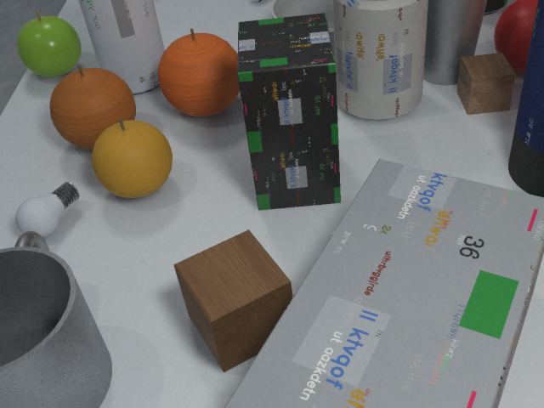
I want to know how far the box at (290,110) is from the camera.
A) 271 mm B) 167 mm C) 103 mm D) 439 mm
D) 439 mm
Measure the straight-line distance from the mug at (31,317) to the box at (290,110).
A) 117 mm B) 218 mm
B) 218 mm
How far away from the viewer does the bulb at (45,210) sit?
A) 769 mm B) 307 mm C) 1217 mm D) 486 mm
D) 486 mm
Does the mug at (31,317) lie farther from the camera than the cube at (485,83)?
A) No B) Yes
A) No
